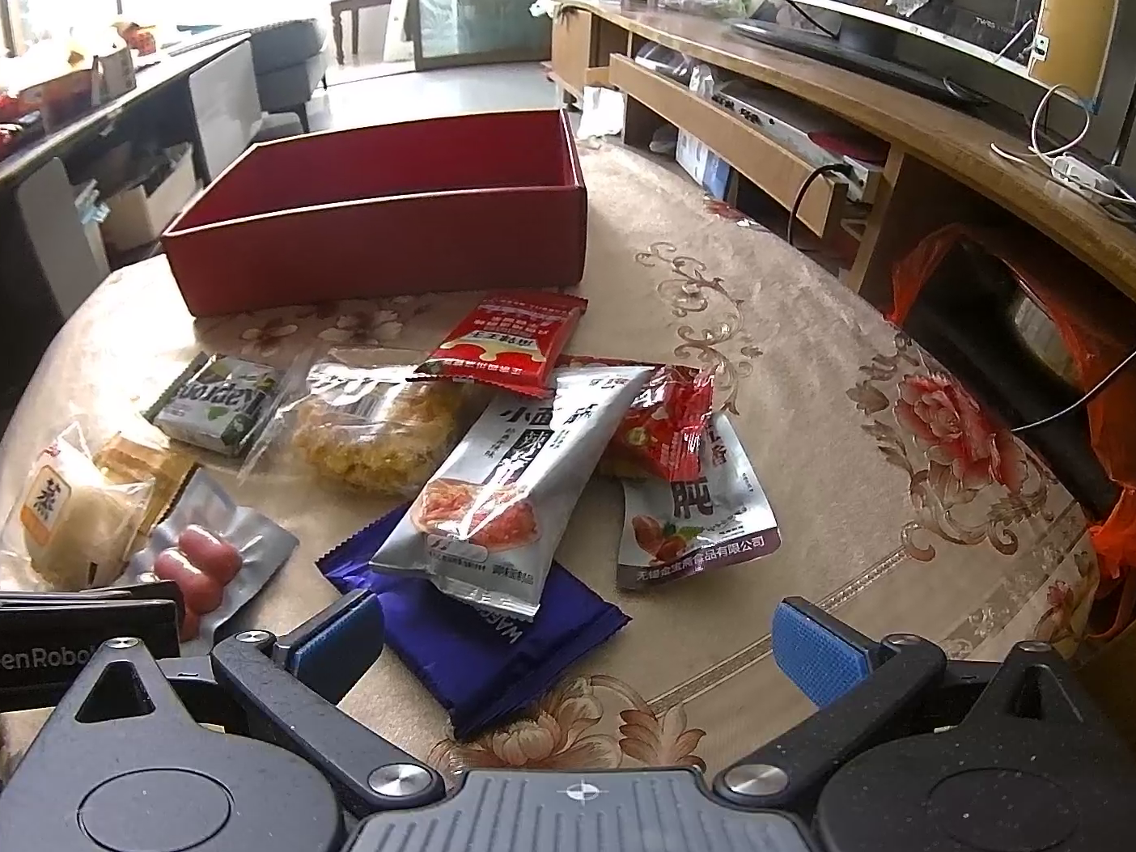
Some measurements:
The white nut packet at pixel 715,520 or the red box at pixel 482,198, farther from camera?
a: the white nut packet
b: the red box
b
Estimate the true distance between the red packet at pixel 657,439 and the white nut packet at pixel 715,520.
a: 26 mm
b: 16 mm
c: 10 mm
d: 42 mm
d
Check whether the width of the red packet at pixel 657,439 is under 20 mm.
a: Yes
b: No
b
